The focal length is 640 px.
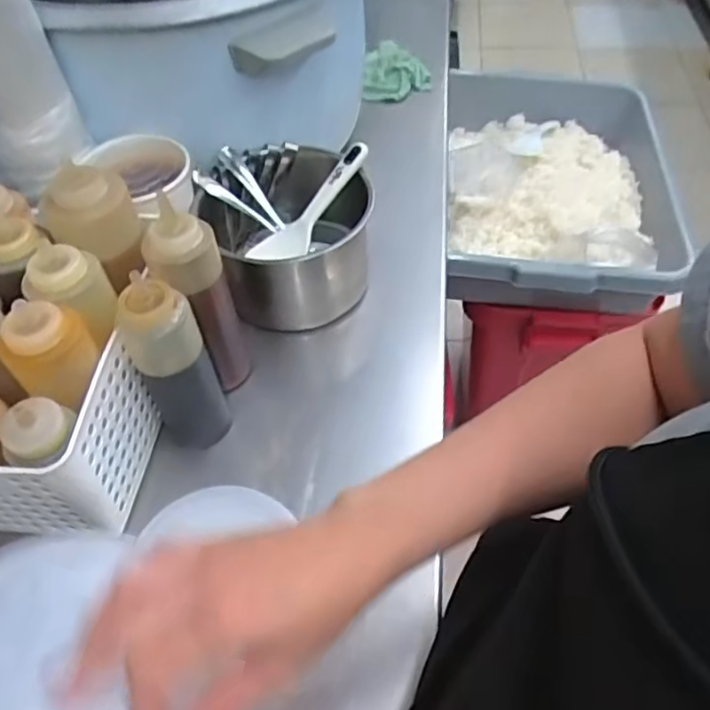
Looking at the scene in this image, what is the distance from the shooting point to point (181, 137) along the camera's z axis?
3.298 feet

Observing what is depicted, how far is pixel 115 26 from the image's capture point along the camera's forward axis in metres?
0.571

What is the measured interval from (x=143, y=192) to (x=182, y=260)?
0.137 meters

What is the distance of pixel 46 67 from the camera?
1.806ft

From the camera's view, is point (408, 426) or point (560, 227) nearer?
point (560, 227)

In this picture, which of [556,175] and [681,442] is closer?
[681,442]

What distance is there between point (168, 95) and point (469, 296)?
531 millimetres

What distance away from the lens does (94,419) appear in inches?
18.65

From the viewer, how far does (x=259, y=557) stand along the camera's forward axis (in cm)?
29.9

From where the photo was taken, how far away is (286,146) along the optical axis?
67.2 cm

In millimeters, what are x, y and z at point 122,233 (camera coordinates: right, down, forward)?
(-190, -99, 523)

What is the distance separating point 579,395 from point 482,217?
2.354 ft

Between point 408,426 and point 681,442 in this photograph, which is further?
point 408,426

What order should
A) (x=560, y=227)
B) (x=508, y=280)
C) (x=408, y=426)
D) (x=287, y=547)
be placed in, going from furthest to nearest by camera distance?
(x=408, y=426) > (x=560, y=227) > (x=508, y=280) > (x=287, y=547)

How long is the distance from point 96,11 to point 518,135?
868 millimetres

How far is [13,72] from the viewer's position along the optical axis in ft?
1.736

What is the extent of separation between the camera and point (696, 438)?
0.696ft

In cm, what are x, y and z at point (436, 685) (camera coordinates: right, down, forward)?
(4.3, 17.4, 34.3)

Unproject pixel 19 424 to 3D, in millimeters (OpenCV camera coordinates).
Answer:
(-220, 45, 426)

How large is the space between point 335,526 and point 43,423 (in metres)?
0.234

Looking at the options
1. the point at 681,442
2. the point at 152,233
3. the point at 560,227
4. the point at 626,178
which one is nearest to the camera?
the point at 681,442

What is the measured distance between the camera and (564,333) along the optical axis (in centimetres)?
103.7

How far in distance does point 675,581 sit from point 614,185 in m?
1.069
